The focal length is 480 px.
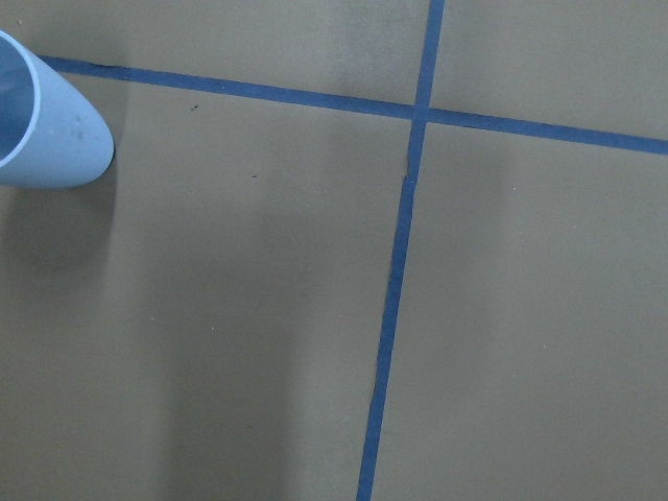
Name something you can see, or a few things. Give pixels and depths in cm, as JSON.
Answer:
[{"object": "brown counter", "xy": [209, 354], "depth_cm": 34.5}, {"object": "pale blue cup", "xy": [56, 142], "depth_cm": 26.4}]

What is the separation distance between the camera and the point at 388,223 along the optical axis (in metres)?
0.343

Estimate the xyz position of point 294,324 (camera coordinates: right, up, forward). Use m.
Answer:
(-0.029, -0.054, 0.344)

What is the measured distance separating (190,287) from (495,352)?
0.221 metres

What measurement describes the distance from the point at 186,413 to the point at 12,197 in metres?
0.200

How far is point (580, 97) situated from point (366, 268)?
194mm

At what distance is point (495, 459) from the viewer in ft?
1.117

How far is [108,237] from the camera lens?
34.6 centimetres

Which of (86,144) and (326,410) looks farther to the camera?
(326,410)

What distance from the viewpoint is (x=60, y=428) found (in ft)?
1.136

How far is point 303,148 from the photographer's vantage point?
1.129 ft

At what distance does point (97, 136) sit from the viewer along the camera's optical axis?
1.016 feet

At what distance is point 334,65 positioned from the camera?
344 millimetres

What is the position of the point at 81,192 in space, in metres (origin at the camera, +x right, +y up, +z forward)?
(-0.182, 0.040, 0.346)

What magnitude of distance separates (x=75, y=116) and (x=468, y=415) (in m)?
0.318

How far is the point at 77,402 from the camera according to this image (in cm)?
34.6

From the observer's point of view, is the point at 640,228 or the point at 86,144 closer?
the point at 86,144
